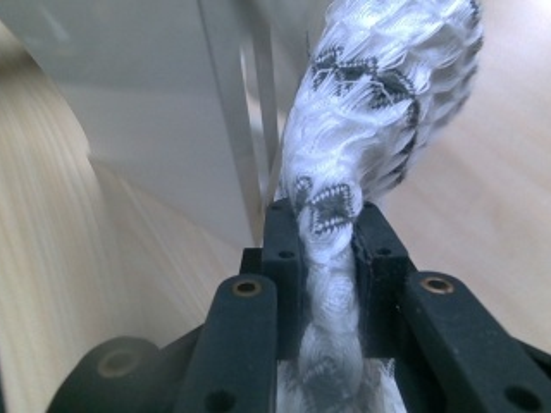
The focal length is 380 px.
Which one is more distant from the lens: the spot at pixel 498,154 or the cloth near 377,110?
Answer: The spot at pixel 498,154 sits farther back.
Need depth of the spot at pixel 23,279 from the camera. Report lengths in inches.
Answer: The spot at pixel 23,279 sits about 7.8 inches away.
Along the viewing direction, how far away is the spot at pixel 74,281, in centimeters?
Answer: About 19.5 centimeters from the camera.
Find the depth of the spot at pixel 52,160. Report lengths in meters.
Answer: 0.245 meters, roughly.
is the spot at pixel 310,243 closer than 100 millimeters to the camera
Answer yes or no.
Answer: yes
